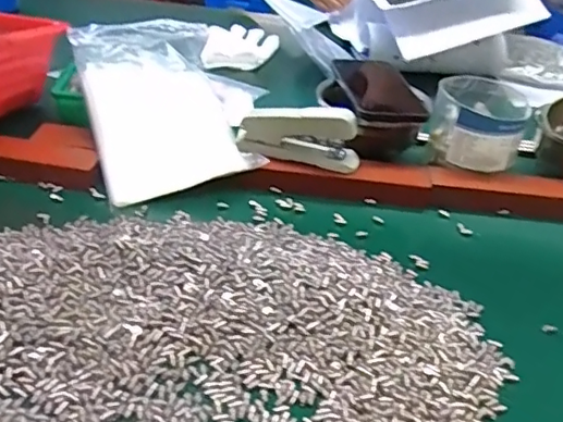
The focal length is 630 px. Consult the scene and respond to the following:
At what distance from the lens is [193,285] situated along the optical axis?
475 millimetres

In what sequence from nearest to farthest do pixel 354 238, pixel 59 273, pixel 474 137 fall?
pixel 59 273, pixel 354 238, pixel 474 137

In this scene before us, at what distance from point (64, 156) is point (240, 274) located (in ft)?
0.908

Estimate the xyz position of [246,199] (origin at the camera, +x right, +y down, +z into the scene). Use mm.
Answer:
(-34, -11, 610)

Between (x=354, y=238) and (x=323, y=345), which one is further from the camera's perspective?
(x=354, y=238)

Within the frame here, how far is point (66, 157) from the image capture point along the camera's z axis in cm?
65.6

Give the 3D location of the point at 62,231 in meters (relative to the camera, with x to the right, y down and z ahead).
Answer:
(-0.185, 0.017, 0.535)

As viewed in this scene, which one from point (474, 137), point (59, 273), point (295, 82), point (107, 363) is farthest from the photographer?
point (295, 82)

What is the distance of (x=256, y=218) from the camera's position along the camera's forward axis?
586 mm

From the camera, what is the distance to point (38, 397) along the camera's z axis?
0.396 metres

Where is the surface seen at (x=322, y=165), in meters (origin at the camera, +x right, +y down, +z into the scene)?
(0.042, -0.046, 0.635)

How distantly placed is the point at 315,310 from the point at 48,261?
20.6 centimetres

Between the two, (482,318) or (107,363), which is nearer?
(107,363)

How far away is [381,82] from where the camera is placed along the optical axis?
4.107 feet

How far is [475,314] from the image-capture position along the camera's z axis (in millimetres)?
499

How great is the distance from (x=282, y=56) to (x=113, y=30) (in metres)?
0.333

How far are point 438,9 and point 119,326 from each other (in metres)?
0.655

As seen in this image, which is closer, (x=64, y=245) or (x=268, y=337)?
(x=268, y=337)

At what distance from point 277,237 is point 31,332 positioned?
0.221m

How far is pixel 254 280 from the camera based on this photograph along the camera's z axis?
48.3 centimetres

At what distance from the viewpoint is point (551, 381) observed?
1.585ft

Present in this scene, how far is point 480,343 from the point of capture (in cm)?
46.5

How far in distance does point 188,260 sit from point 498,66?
25.99 inches
